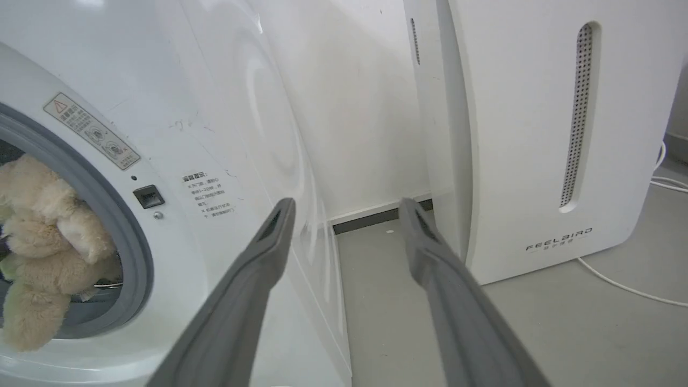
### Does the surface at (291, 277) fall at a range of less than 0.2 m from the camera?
no

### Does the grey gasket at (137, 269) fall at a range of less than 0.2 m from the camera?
no

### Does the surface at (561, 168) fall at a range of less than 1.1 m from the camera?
yes

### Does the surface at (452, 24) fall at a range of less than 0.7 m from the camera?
yes

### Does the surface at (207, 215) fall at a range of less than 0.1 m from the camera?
no

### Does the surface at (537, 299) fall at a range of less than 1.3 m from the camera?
yes

